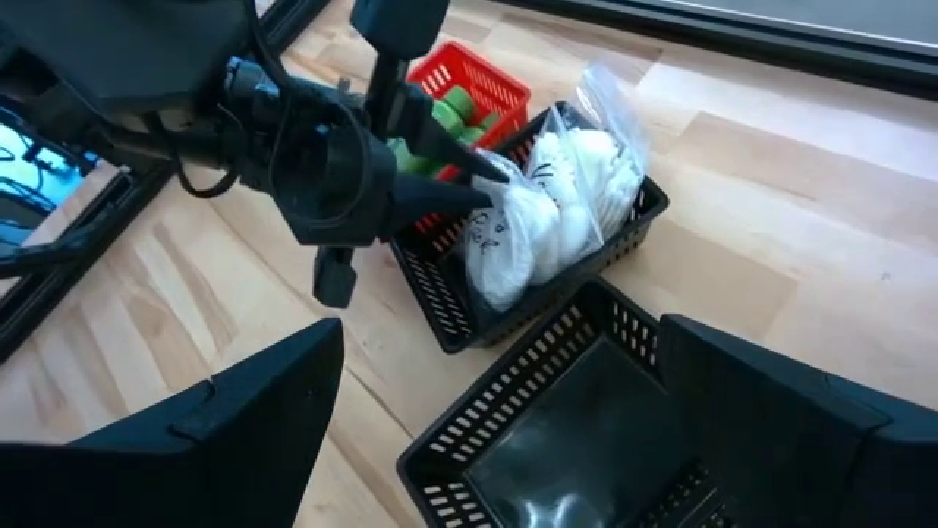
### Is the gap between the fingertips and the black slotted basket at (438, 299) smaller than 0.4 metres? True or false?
true

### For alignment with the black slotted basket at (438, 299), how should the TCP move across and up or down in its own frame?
left by 0.030 metres, then down by 0.081 metres

